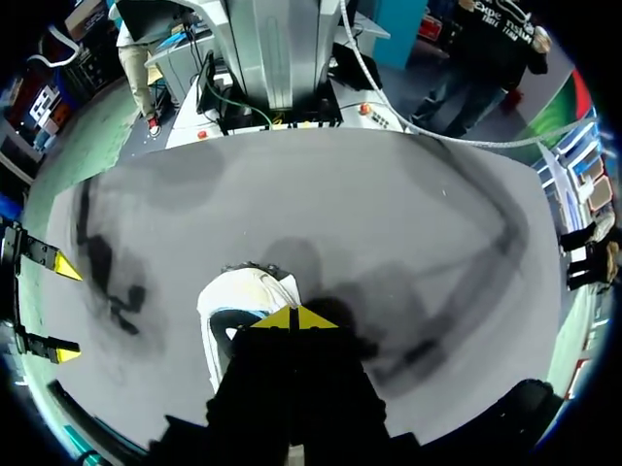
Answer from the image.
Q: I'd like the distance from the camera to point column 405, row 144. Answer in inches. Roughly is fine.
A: 12 inches
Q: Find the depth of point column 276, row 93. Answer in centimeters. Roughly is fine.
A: 52 centimeters
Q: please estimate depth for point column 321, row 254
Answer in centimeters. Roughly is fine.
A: 25 centimeters
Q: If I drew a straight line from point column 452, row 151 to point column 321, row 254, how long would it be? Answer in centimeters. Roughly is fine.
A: 33 centimeters
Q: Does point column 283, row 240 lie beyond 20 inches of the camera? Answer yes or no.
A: no
